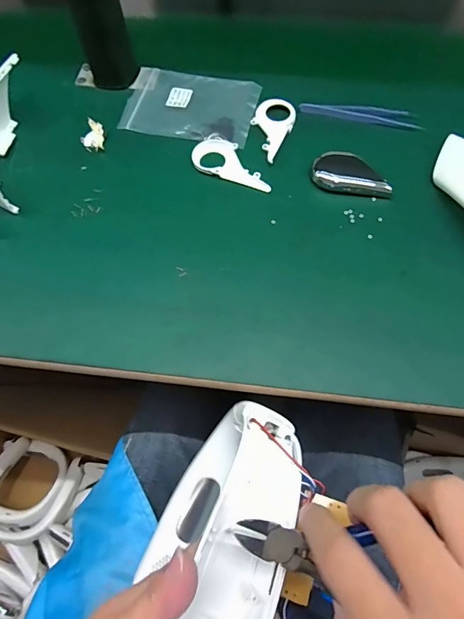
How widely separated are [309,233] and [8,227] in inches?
12.07

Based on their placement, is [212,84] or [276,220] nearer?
[276,220]

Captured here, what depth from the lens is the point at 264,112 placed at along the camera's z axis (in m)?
0.453

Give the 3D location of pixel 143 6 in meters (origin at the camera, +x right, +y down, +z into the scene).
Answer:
(-0.268, -0.919, 1.201)

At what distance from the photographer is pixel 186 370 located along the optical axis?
0.380 metres

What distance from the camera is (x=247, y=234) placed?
39.6cm

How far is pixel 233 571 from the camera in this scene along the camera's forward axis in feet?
0.753

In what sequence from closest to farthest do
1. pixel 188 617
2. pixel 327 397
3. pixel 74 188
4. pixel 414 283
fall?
pixel 188 617
pixel 327 397
pixel 414 283
pixel 74 188

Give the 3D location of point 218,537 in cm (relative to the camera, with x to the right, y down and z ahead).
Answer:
(-0.8, 13.3, 23.1)

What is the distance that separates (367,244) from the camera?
387 millimetres

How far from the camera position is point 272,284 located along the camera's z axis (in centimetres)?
39.2

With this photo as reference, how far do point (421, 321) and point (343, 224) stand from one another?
0.388 feet

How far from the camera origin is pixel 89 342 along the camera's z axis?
1.215 feet

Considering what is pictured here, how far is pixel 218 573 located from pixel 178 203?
1.048 feet

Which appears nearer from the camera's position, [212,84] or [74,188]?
[74,188]

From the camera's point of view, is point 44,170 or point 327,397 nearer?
point 327,397

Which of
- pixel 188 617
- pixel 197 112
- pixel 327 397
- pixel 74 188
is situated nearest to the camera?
pixel 188 617

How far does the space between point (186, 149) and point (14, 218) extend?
0.637 feet

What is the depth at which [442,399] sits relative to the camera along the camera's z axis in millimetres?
339

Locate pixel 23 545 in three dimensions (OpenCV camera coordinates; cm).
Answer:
(-46.3, 52.2, 87.7)

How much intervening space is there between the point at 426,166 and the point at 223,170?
8.23 inches

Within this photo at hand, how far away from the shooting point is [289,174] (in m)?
0.416

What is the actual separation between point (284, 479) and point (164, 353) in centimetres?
17.6
